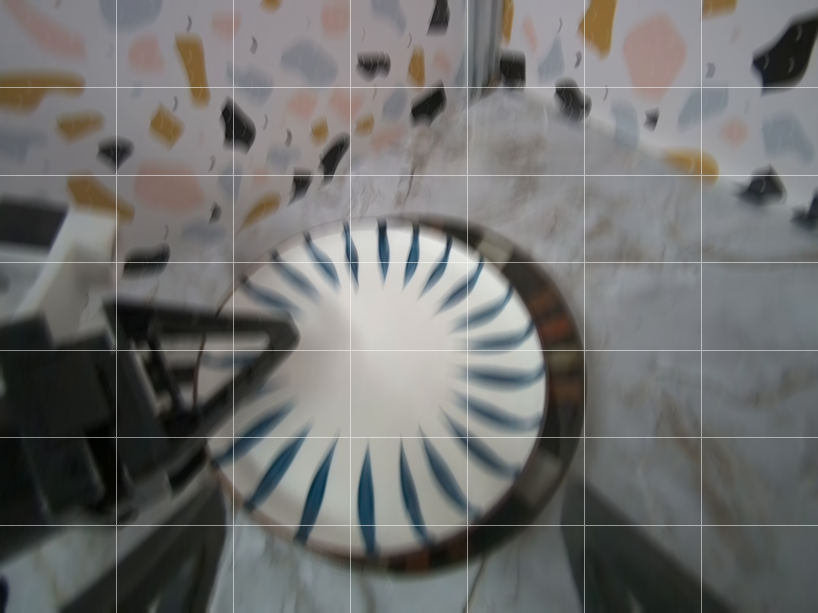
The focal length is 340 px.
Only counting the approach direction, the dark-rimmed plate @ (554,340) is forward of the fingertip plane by 4.6 inches.
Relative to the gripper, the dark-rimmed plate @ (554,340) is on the right.
